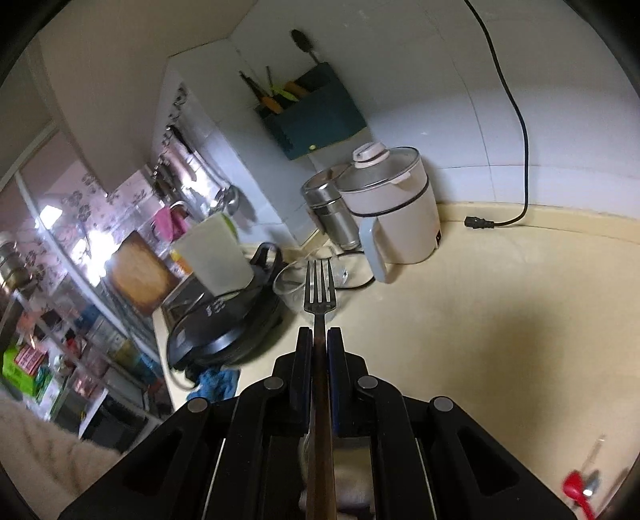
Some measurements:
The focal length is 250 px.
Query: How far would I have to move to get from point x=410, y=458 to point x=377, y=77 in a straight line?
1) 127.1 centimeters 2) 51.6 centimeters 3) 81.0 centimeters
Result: 2
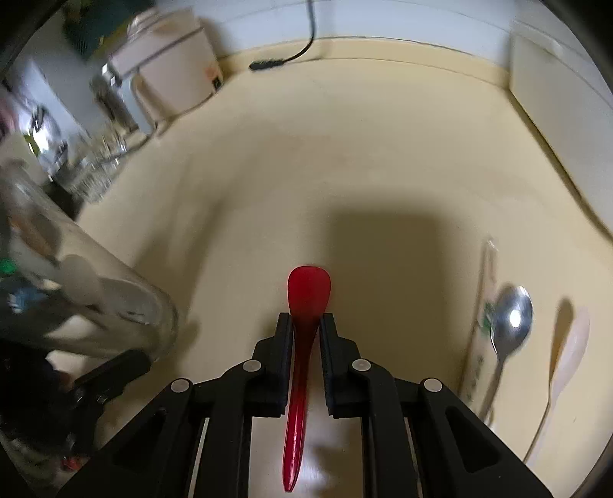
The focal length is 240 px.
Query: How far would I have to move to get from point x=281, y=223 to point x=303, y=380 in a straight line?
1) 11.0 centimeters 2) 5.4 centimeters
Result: 1
